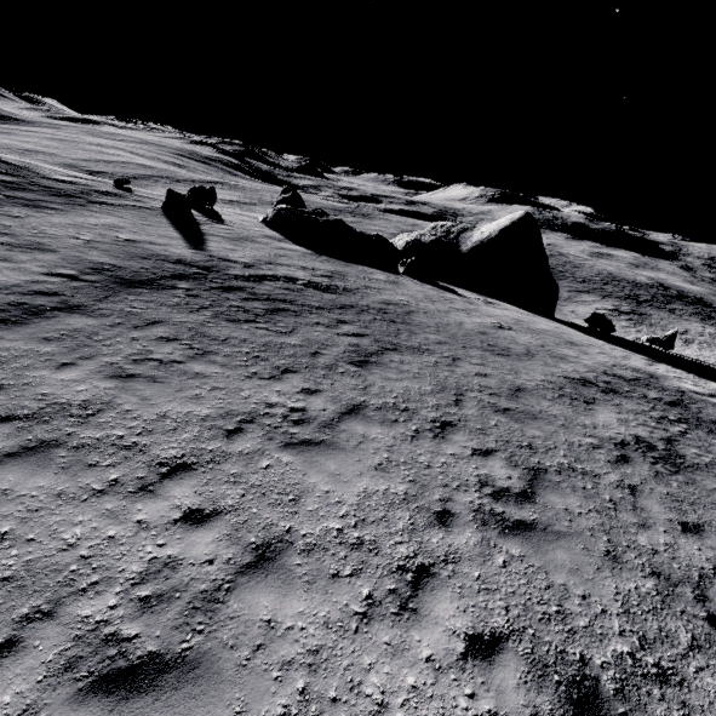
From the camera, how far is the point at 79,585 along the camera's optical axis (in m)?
4.50

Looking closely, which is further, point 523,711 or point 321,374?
point 321,374

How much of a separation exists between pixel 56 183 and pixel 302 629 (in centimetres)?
2756

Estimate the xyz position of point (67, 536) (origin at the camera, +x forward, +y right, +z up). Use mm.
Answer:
(4975, -3750, -2286)

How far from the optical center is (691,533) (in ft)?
25.4

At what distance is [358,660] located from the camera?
4.49 m

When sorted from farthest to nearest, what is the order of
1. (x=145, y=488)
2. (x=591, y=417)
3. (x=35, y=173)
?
(x=35, y=173), (x=591, y=417), (x=145, y=488)

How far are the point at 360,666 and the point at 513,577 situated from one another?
108 inches

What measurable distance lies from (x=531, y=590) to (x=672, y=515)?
177 inches

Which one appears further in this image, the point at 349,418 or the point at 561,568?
the point at 349,418

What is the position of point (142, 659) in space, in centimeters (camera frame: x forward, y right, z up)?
(404, -223, -310)

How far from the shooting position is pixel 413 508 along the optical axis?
6749 mm

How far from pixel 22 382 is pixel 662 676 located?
11179mm

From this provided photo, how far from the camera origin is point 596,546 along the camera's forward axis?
6904 mm

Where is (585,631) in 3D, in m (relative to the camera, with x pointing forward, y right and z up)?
(5.45, 3.08, -3.70)

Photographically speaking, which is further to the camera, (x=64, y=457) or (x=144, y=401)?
(x=144, y=401)

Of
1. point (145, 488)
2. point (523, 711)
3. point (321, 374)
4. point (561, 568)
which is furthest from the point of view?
point (321, 374)

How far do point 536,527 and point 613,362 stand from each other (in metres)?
13.1

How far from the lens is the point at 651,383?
15226 millimetres

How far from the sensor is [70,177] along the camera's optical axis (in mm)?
24712

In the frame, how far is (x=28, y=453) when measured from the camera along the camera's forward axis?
234 inches

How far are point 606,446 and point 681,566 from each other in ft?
11.2

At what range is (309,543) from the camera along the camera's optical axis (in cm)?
568
